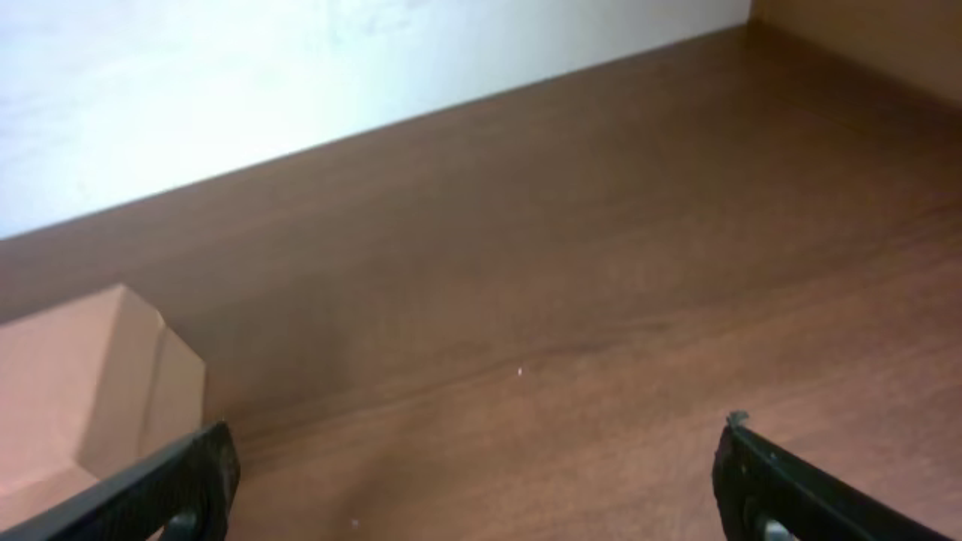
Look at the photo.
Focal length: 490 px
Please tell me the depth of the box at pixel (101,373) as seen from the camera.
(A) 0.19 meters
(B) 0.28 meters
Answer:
B
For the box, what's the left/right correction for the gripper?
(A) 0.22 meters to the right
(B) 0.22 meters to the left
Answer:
B
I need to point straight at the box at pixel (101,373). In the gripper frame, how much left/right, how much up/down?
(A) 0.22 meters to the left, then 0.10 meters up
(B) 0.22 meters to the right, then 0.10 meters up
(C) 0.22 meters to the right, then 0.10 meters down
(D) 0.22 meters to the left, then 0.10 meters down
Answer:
D
